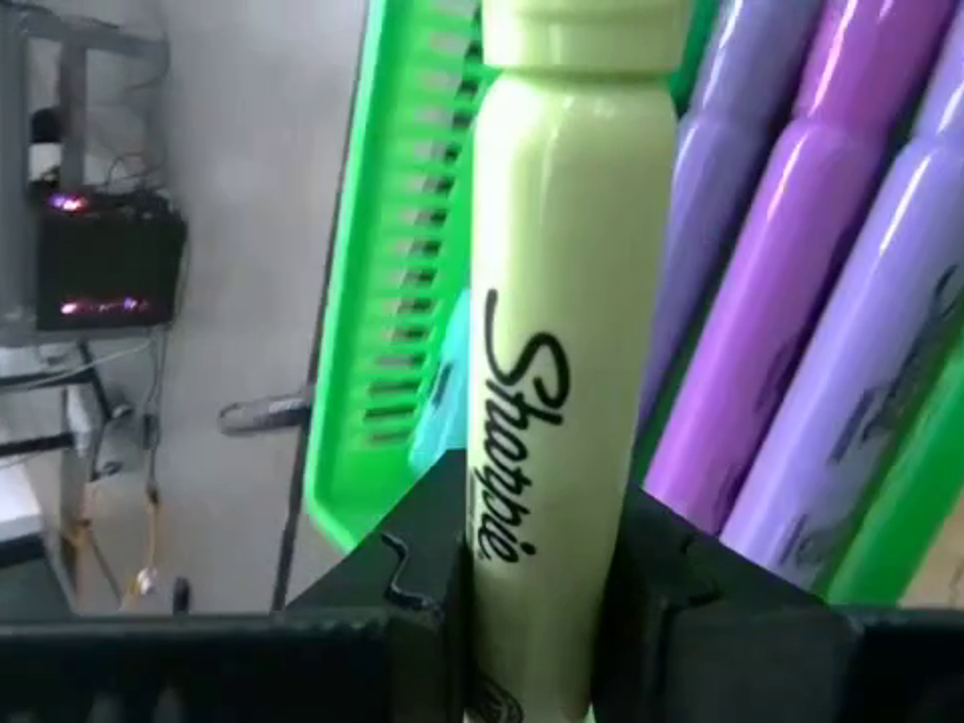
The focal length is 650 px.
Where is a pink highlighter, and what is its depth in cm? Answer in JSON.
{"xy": [876, 41], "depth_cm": 10.0}
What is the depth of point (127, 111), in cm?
265.0
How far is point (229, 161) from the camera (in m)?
2.130
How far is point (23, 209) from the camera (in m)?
2.203
